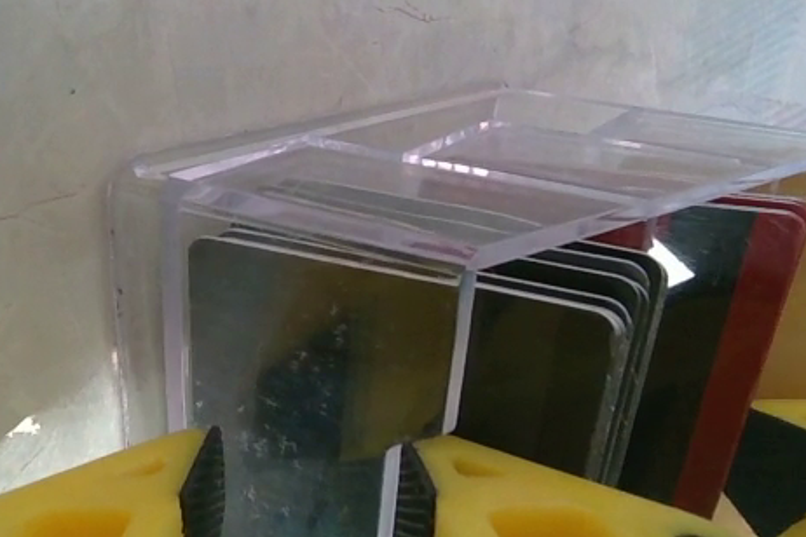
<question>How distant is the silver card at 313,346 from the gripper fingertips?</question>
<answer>1.8 centimeters.</answer>
